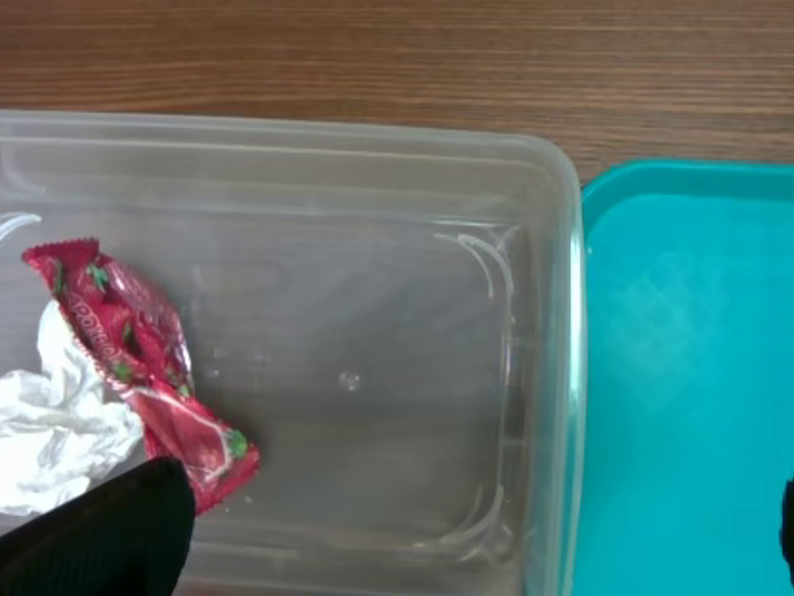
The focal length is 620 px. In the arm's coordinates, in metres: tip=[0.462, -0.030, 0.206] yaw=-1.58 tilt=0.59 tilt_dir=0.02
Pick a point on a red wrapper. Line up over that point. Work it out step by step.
Red wrapper: at (121, 316)
Spot straight below the gripper: (499, 401)
Error right in the image ≈ -0.165 m
Error up in the image ≈ 0.037 m
Image right, in the arm's axes = (cos(yaw), sin(yaw)) = (cos(-1.58), sin(-1.58)) = (-0.009, -1.000)
Image up, in the arm's axes = (-sin(yaw), cos(yaw)) = (1.000, -0.009)
Move = error right · image right + error up · image up = -0.165 · (-0.009, -1.000) + 0.037 · (1.000, -0.009) = (0.038, 0.165) m
New position = tip + move = (0.462, -0.030) + (0.038, 0.165) = (0.500, 0.135) m
Distance to move = √(0.038² + 0.165²) = 0.169 m
Lined up already (within 0.02 m)? 0.169 ≥ 0.02, so no
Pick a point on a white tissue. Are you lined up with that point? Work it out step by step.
White tissue: at (33, 440)
Spot straight below the gripper: (499, 401)
Error right in the image ≈ -0.191 m
Error up in the image ≈ -0.015 m
Image right, in the arm's axes = (cos(yaw), sin(yaw)) = (cos(-1.58), sin(-1.58)) = (-0.009, -1.000)
Image up, in the arm's axes = (-sin(yaw), cos(yaw)) = (1.000, -0.009)
Move = error right · image right + error up · image up = -0.191 · (-0.009, -1.000) + (-0.015) · (1.000, -0.009) = (-0.013, 0.191) m
New position = tip + move = (0.462, -0.030) + (-0.013, 0.191) = (0.449, 0.161) m
Distance to move = √((-0.013)² + 0.191²) = 0.191 m
Lined up (within 0.02 m)? 0.191 ≥ 0.02, so no
